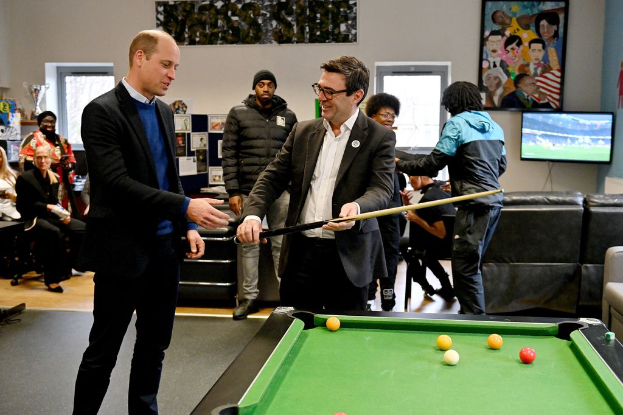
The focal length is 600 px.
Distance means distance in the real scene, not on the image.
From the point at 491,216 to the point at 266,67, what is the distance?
13.2 feet

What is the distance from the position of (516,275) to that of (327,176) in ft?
7.07

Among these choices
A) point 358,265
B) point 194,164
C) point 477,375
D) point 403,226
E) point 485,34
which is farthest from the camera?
point 485,34

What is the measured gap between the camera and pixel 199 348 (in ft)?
11.9

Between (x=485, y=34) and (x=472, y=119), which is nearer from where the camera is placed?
(x=472, y=119)

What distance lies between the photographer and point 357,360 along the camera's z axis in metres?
1.66

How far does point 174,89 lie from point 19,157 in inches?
77.3

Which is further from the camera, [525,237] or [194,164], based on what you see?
[194,164]

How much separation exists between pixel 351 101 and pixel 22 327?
9.82 ft

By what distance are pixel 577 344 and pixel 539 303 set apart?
7.96 ft

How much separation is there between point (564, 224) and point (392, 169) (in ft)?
6.67

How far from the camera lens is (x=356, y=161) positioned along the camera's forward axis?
2.30 metres

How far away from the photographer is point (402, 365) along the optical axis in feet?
5.36

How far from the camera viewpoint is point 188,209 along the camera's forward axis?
2027 millimetres

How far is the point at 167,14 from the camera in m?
6.90

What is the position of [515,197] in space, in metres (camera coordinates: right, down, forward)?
(1.31, -0.06, 3.88)

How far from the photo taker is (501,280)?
3953 millimetres

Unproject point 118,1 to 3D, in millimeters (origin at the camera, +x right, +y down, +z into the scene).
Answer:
(-2235, -2383, 6980)

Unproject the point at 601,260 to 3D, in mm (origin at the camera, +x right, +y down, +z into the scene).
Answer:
(1867, 343, 3885)

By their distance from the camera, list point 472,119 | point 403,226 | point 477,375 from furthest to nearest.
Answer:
point 403,226 → point 472,119 → point 477,375

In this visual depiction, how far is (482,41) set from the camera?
6.45m

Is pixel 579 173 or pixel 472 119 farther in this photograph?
pixel 579 173

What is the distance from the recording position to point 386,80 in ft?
22.5
